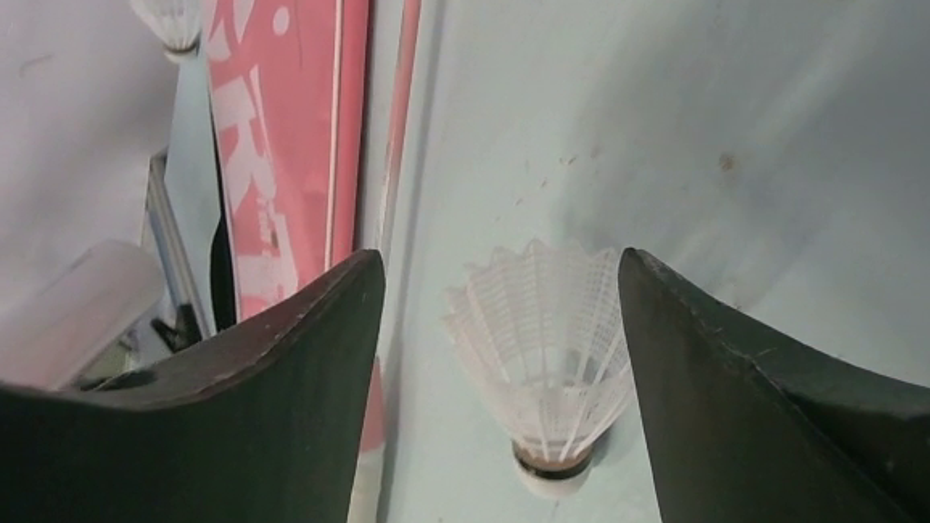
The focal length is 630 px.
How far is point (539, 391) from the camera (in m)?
0.18
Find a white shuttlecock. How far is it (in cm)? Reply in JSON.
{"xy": [533, 324], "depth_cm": 21.1}
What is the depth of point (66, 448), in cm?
4.5
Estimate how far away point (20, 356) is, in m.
0.41
